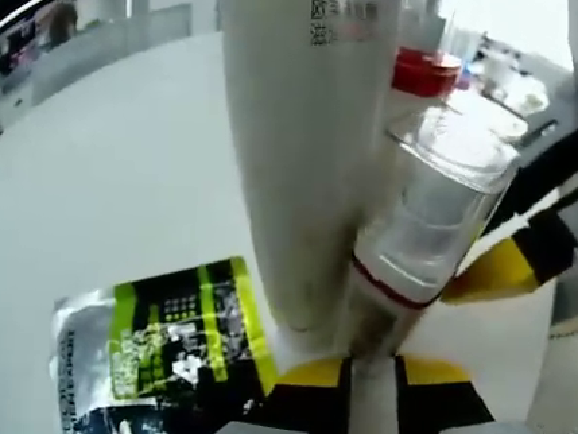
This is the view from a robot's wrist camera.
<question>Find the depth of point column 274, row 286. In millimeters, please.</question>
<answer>approx. 97mm</answer>
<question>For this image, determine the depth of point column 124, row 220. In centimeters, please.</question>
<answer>approx. 20.8cm</answer>
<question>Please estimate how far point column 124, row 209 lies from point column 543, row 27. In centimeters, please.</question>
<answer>approx. 222.0cm</answer>
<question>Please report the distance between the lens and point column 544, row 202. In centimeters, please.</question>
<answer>approx. 21.6cm</answer>
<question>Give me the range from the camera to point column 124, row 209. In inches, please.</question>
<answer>approx. 8.6in</answer>
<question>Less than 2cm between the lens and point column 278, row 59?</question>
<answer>no</answer>
